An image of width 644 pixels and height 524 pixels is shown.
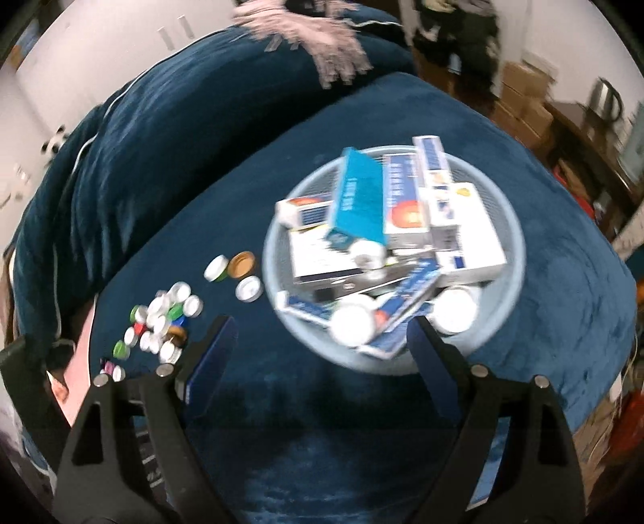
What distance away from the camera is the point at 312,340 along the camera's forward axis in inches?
7.42

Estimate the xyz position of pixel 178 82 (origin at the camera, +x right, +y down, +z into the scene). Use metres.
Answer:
(-0.289, -0.361, 0.353)

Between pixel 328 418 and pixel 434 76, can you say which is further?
pixel 434 76

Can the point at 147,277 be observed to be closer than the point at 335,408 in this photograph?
No

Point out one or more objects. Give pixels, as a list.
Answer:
- round pale blue mesh basket (519, 258)

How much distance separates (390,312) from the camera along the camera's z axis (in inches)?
7.65

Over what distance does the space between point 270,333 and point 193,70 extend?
0.526 m

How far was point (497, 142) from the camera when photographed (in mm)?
332

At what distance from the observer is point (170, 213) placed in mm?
467

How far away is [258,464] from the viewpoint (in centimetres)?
19.3

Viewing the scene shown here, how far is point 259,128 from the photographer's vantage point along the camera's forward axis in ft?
1.531

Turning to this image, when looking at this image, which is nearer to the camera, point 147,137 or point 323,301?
point 323,301

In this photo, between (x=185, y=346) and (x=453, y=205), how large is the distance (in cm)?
36.4

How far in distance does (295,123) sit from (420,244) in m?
0.451

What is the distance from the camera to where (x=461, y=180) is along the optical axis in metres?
0.241

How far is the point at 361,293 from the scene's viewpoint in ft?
0.707

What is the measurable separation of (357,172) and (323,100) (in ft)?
1.262

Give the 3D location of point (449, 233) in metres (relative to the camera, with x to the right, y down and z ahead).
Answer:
(0.104, -0.019, 0.176)
